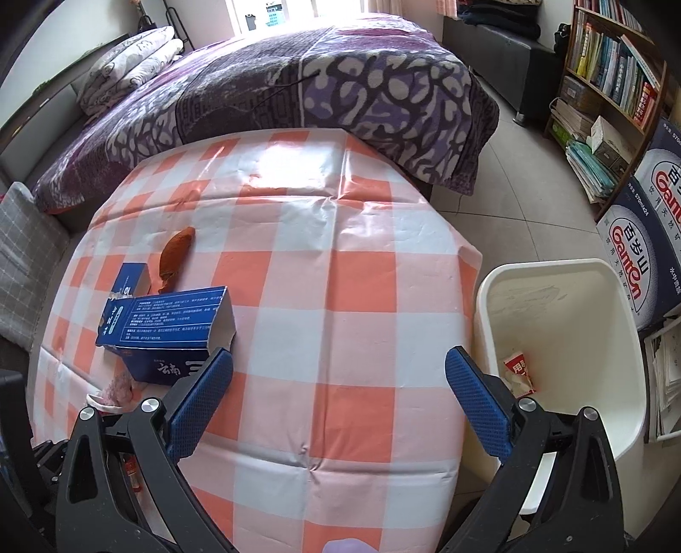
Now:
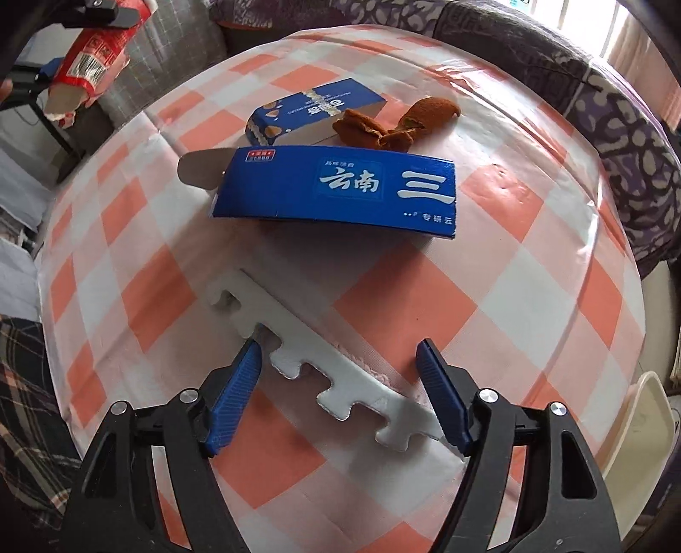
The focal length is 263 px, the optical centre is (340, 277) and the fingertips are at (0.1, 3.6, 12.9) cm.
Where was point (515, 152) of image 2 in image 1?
[239, 228]
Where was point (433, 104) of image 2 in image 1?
[170, 247]
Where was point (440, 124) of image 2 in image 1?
[182, 257]
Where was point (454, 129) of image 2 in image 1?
[195, 248]
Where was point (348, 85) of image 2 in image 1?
[126, 271]
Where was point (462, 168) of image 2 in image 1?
[206, 281]
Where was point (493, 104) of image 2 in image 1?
[217, 196]
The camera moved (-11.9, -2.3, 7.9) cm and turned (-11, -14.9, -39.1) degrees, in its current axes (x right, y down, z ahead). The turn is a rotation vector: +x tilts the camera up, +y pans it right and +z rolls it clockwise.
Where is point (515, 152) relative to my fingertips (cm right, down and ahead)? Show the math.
In image 1: (239, 228)
Lens distortion: too large to triangulate
Depth by eye ≈ 16.6 cm
Right of the camera ≈ 14.7 cm
Down from the camera ≈ -10.5 cm
From the fingertips = (right, down, depth) - fingertips = (14.7, -10.5, 16.6) - (0.1, 3.6, 12.9) = (14.6, -14.1, 3.7) cm
Would the fingertips close on that exact spot? no
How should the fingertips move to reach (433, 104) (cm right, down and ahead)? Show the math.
In image 1: (170, 247)
Lens distortion: too large to triangulate
Depth by eye ≈ 16.3 cm
Right of the camera ≈ 7.2 cm
Down from the camera ≈ -13.5 cm
From the fingertips = (right, down, depth) - fingertips = (7.2, -13.5, 16.3) - (0.1, 3.6, 12.9) = (7.1, -17.1, 3.4) cm
Would the fingertips close on that exact spot? no
